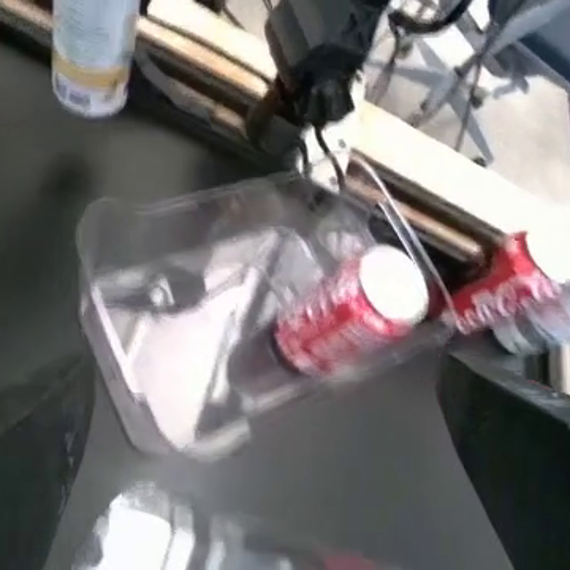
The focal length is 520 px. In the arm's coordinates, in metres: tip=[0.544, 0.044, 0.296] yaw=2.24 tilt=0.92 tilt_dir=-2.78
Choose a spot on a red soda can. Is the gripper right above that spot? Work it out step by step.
Red soda can: at (529, 269)
Where the gripper would land: (77, 504)
Error right in the picture ≈ 0.324 m
Error up in the picture ≈ 0.180 m
Picture right, in the arm's axes = (cos(yaw), sin(yaw)) = (cos(2.24), sin(2.24)) = (-0.620, 0.784)
Picture up, in the arm's axes = (-sin(yaw), cos(yaw)) = (-0.784, -0.620)
Move = error right × picture right + error up × picture up = 0.324 × (-0.620, 0.784) + 0.180 × (-0.784, -0.620) = (-0.342, 0.142) m
Goal = tip + move = (0.544, 0.044) + (-0.342, 0.142) = (0.202, 0.186) m
Distance to move = √((-0.342)² + 0.142²) = 0.370 m
Lined up (within 0.02 m)? 0.370 ≥ 0.02, so no
